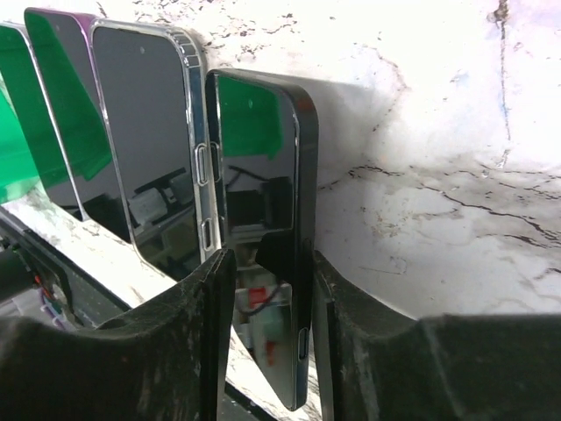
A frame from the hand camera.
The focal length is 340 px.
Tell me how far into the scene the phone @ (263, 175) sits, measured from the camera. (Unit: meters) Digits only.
0.13
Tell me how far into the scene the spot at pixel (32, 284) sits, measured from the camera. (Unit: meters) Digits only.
0.46
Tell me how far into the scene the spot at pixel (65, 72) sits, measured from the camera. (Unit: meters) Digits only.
0.20
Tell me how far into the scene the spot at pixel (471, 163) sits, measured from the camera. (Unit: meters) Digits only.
0.10
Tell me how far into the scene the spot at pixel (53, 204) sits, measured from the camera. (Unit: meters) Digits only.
0.34
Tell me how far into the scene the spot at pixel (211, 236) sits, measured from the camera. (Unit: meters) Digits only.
0.18
